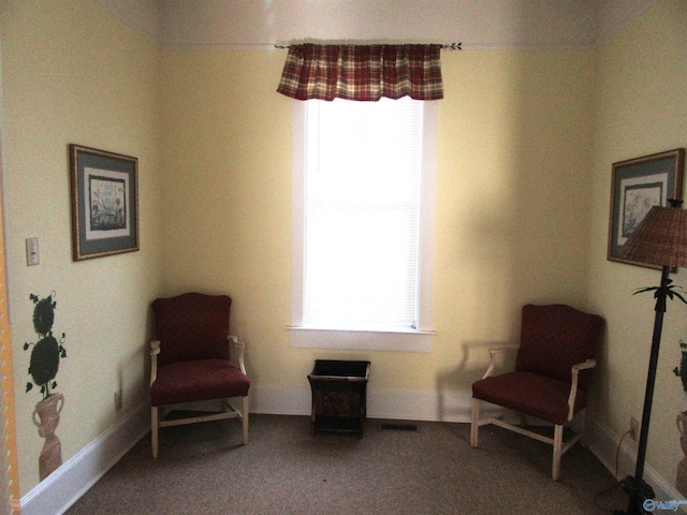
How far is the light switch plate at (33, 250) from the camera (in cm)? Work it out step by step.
Edges: (31, 237), (33, 266)
Real size: about 13.1 cm
Apparent size = sqrt((33 - 31)^2 + (266 - 237)^2) = 29 px
Focal length: about 450 px
Distance = focal length * real size / apparent size = 450 * 13.1 / 29 = 203.3 cm
